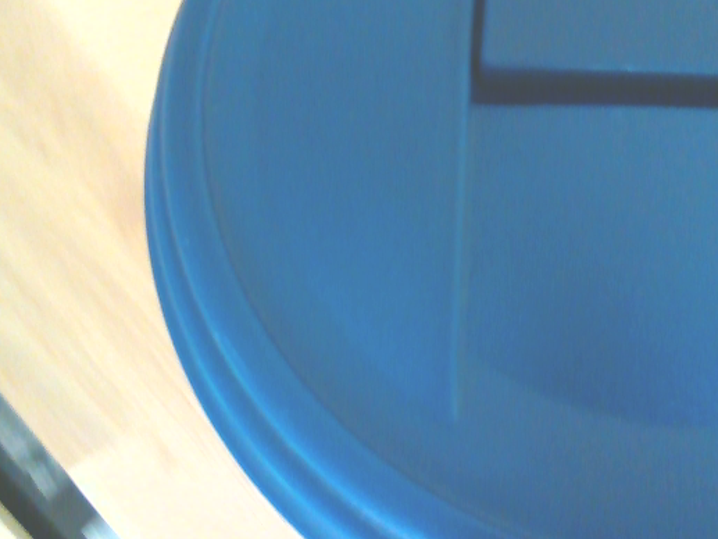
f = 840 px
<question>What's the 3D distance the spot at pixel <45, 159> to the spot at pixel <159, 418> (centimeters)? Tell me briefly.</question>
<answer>From the spot at pixel <45, 159> to the spot at pixel <159, 418> it is 13.7 cm.</answer>
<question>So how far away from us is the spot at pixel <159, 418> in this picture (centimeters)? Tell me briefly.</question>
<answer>Seen from the camera, the spot at pixel <159, 418> lies at a depth of 42.7 cm.</answer>
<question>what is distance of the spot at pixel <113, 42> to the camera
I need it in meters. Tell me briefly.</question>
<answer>The camera is separated from the spot at pixel <113, 42> by 0.391 m.</answer>
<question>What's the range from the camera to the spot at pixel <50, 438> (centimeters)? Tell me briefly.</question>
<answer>From where the picture was taken, the spot at pixel <50, 438> is about 43.6 cm away.</answer>
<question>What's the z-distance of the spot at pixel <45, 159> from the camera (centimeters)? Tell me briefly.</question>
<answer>Measured from the camera, the spot at pixel <45, 159> is 40.6 cm away.</answer>
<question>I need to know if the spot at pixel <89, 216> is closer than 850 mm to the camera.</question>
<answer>Yep</answer>
